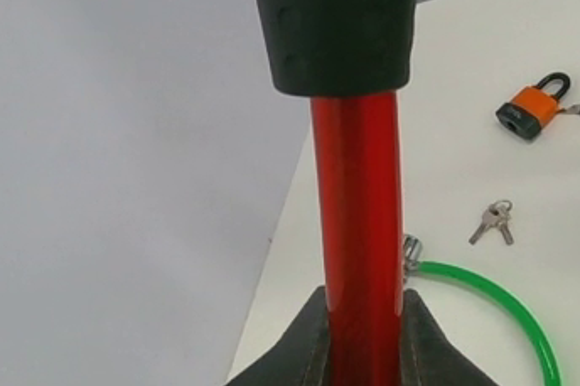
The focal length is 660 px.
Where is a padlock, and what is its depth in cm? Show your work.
Position in the image: (533, 108)
Opposite edges: (510, 130), (566, 74)
Size in the image = sqrt((566 - 510)**2 + (130 - 74)**2) = 79 px
Physical size ~ 7.8 cm
Distance from the camera = focal length * physical size / size in the image = 660 * 7.8 / 79 = 65.2 cm
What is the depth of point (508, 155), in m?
0.623
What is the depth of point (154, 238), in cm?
61.1
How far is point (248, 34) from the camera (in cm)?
73.2
